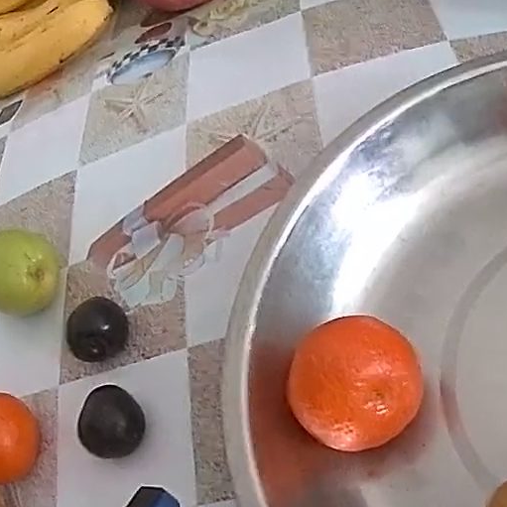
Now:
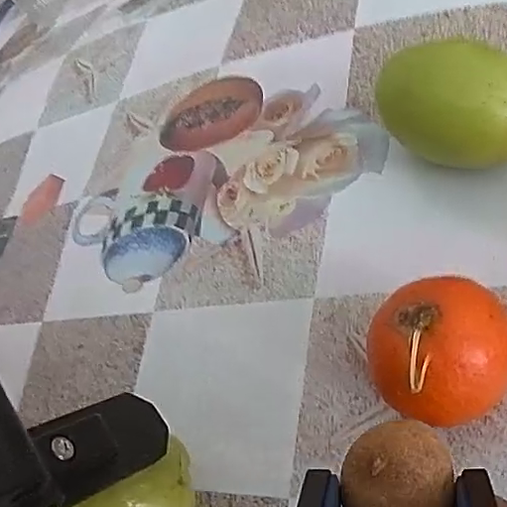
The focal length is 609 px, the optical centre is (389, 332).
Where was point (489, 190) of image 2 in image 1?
[42, 324]
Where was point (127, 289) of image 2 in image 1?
out of view
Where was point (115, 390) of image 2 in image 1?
out of view
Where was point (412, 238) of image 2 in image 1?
[5, 366]
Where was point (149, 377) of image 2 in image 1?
out of view
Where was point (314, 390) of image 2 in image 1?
out of view
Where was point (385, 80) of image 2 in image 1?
out of view
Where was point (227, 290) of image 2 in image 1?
out of view
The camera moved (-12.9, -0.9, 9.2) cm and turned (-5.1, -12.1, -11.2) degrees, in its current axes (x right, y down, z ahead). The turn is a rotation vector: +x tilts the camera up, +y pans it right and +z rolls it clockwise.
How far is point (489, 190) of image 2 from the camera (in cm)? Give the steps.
Same point in image 1: (42, 324)
Lens distortion: too large to triangulate
Estimated depth ≈ 18.1 cm
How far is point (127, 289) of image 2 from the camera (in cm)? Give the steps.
Same point in image 1: out of view, so can't triangulate
Estimated depth ≈ 21.7 cm
